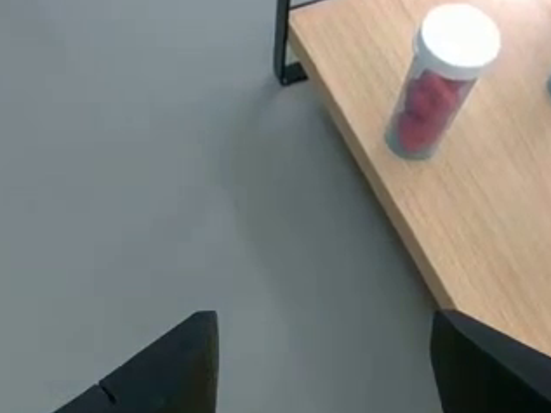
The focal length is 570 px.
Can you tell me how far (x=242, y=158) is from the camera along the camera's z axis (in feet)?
0.938

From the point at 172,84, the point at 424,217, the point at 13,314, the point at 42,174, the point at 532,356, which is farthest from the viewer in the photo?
the point at 172,84

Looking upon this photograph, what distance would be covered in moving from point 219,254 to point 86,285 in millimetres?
61

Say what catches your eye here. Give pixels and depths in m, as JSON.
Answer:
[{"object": "red-filled bottle", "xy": [437, 78], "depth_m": 0.187}]

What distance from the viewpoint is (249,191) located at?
0.278m

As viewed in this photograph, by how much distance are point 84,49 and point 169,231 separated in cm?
11.7

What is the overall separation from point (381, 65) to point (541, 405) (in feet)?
0.677

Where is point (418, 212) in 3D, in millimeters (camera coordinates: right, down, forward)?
(56, 3, 224)

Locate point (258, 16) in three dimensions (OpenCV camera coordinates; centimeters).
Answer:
(-1.0, -10.6, 32.6)

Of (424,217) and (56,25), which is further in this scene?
(56,25)

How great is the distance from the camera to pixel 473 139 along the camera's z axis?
24.0cm

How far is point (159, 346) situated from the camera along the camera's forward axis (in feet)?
0.288

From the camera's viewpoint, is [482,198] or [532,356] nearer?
[532,356]

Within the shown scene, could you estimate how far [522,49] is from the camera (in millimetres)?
263

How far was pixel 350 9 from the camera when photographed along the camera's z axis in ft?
0.884

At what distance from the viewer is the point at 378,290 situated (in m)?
0.258

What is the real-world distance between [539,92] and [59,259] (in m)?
0.228

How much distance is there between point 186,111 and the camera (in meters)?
0.296
